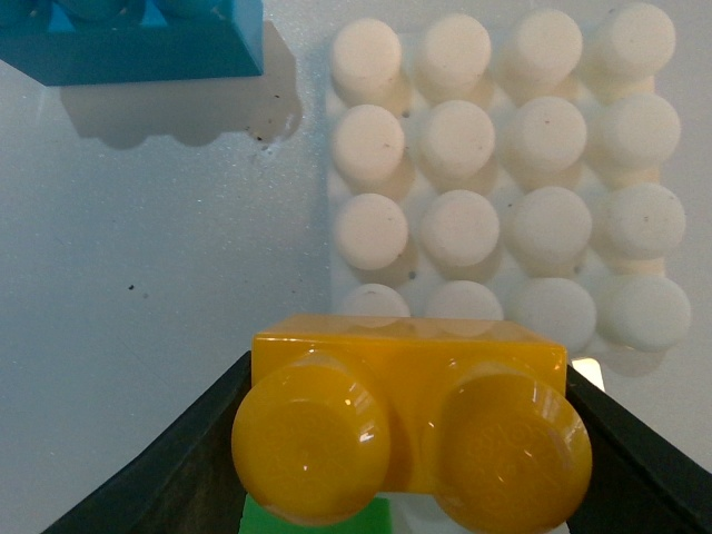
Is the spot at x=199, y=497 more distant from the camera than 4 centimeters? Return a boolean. True
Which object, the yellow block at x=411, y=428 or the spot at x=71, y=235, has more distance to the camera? The spot at x=71, y=235.
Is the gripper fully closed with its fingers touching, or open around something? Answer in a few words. Open around a block.
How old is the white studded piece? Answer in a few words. Can't tell from the photo.
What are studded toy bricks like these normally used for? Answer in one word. Building
